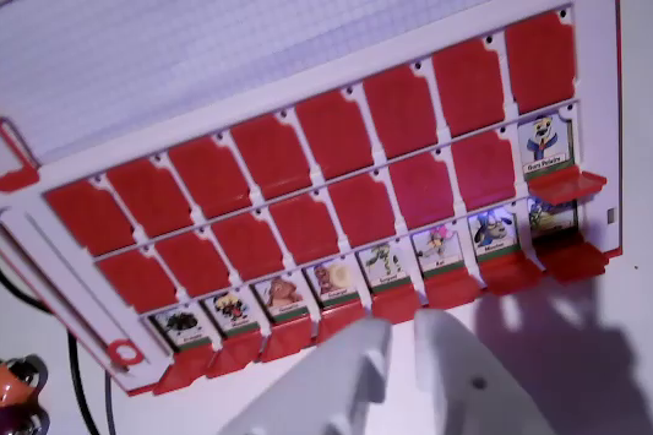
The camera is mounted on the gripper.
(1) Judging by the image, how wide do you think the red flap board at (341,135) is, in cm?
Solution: About 2.7 cm
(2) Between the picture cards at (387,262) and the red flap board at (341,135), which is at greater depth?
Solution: The picture cards
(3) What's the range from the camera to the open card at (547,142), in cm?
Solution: About 20.7 cm
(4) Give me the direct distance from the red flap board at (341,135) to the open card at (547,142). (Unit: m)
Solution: About 0.100 m
